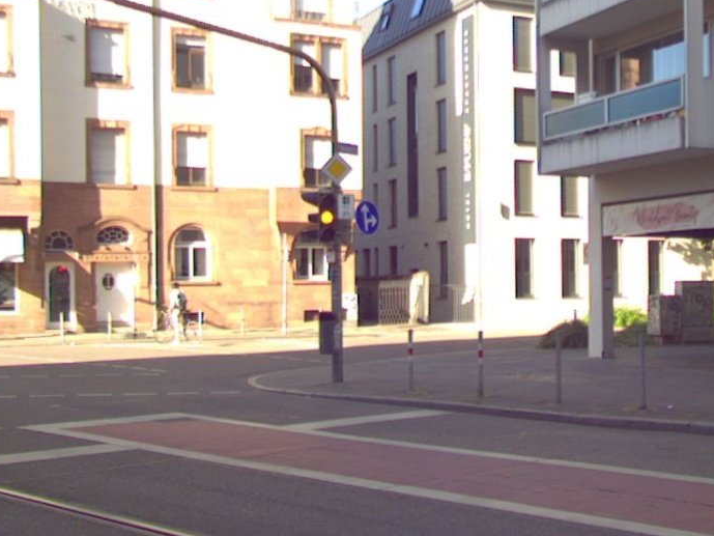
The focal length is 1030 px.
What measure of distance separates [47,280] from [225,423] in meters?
26.1

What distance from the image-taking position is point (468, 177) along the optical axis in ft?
144

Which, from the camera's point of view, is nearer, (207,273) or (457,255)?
(207,273)

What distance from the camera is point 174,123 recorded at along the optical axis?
38.7 metres

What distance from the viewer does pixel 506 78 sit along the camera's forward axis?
43913 millimetres

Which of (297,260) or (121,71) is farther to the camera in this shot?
(297,260)

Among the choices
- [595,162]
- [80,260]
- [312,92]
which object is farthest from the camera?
[312,92]

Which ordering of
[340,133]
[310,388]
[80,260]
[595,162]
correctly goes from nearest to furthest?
1. [310,388]
2. [595,162]
3. [80,260]
4. [340,133]

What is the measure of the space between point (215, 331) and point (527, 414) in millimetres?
26871

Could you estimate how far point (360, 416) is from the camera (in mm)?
13782

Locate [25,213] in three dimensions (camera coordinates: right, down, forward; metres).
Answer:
(-11.22, -1.82, 35.91)

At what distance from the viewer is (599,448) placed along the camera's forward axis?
10611 millimetres

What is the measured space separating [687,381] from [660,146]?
3.86 metres

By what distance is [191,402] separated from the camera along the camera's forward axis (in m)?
15.6

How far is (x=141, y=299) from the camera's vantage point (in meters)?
38.1

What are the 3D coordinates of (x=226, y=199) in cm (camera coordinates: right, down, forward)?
(-485, -251, 3935)

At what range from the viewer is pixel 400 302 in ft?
145

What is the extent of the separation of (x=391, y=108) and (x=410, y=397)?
3804 cm

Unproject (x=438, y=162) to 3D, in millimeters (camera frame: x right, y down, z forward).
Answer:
(3800, -4670, 46953)

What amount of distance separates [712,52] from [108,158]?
984 inches

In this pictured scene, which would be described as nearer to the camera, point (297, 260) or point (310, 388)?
point (310, 388)

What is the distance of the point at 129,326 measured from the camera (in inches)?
1502

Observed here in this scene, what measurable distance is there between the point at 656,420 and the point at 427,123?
121ft
